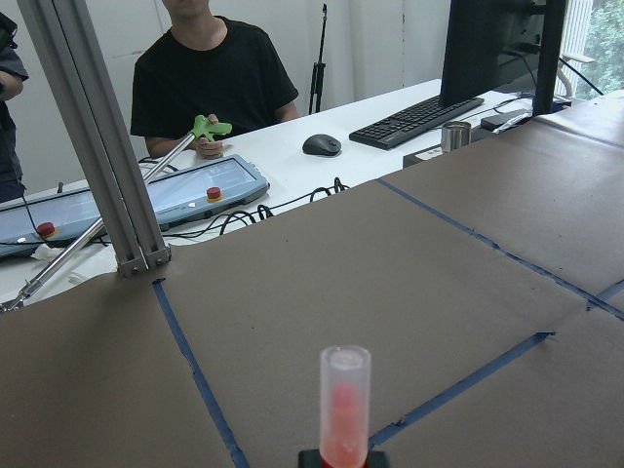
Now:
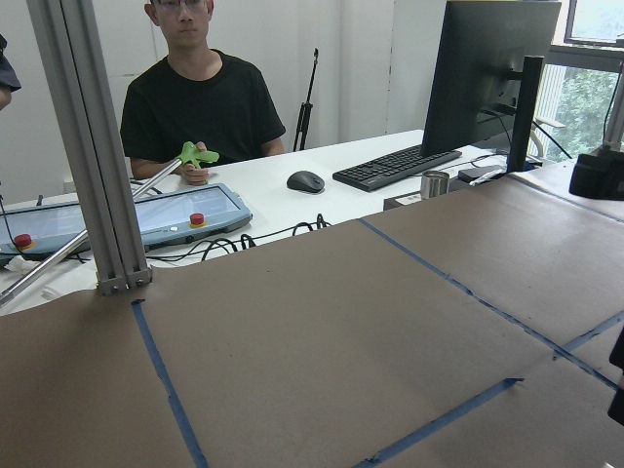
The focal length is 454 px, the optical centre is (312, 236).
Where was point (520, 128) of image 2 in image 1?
[545, 67]
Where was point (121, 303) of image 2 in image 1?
[142, 284]
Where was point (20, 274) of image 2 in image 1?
[47, 261]
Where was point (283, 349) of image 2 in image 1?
[304, 318]
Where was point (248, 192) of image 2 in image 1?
[264, 161]
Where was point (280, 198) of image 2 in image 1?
[296, 164]
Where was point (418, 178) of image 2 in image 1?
[438, 131]
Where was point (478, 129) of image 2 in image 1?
[500, 72]
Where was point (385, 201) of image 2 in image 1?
[404, 158]
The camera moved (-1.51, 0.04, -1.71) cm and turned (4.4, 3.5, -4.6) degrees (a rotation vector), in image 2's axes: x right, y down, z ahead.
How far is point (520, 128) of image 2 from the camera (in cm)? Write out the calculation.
Same point in image 1: (545, 67)
Lens distortion: small
With the camera's turn undone = (545, 67) rotated by (-4.4, -3.5, 4.6) degrees = (517, 127)
Parallax in x = 517 - 520 = -3 px, too small to triangulate
Estimated depth: about 111.5 cm
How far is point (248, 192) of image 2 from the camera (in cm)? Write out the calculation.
Same point in image 1: (264, 161)
Lens distortion: small
With the camera's turn undone = (264, 161) rotated by (-4.4, -3.5, 4.6) degrees = (241, 191)
Parallax in x = 241 - 248 = -7 px, too small to triangulate
Estimated depth: about 119.8 cm
